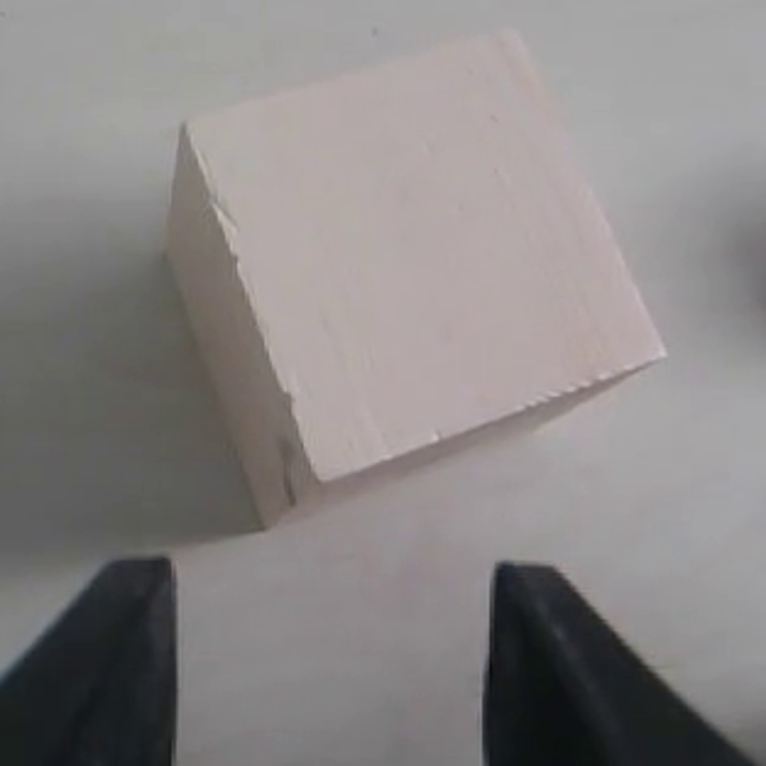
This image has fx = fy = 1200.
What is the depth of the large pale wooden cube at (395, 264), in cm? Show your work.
Physical span ≈ 8.1 cm
Opposite edges: (323, 82), (466, 442)
Span in the image = √((466 - 323)² + (442 - 82)²) = 387 px
Depth = focal length · physical span / span in the image = 1200 · 8.1 / 387 = 25.1 cm
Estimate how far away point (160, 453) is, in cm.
30.3
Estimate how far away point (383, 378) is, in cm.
23.6
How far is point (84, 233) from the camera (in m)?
0.316
